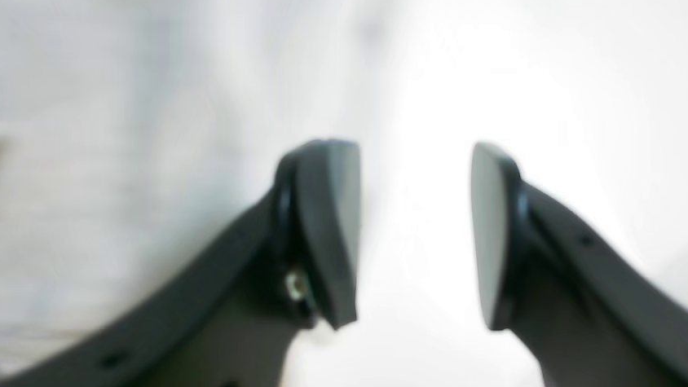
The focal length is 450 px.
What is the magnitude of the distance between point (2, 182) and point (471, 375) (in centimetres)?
26.9

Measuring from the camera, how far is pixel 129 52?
15.7cm

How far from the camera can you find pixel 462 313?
10.41 inches

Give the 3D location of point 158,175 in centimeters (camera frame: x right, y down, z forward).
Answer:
(-6.6, -0.6, 17.6)

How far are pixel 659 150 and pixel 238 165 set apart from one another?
0.27 m

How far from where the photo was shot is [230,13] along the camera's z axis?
16.0cm

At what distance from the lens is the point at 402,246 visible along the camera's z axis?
227 mm

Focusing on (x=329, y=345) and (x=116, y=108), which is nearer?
(x=116, y=108)

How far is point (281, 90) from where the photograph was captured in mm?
176

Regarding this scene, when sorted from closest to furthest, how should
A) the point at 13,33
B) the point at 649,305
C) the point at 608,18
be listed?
the point at 649,305 < the point at 13,33 < the point at 608,18

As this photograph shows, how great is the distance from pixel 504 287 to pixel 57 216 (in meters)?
0.15

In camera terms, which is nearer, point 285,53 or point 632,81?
point 285,53

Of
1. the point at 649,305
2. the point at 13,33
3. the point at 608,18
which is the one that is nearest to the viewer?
the point at 649,305

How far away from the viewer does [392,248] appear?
22.6cm

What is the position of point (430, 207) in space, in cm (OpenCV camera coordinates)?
(4.5, 0.7, 22.3)

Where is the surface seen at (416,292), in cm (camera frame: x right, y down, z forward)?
(4.1, 5.5, 24.4)

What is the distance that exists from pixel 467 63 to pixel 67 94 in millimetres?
150

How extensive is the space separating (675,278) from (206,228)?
378 millimetres

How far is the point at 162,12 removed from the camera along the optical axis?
0.15 metres

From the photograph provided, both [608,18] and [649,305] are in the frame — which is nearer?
[649,305]

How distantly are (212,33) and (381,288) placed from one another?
14.2 centimetres

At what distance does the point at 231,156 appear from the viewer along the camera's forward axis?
0.593ft

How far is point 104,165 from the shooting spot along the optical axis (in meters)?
0.17
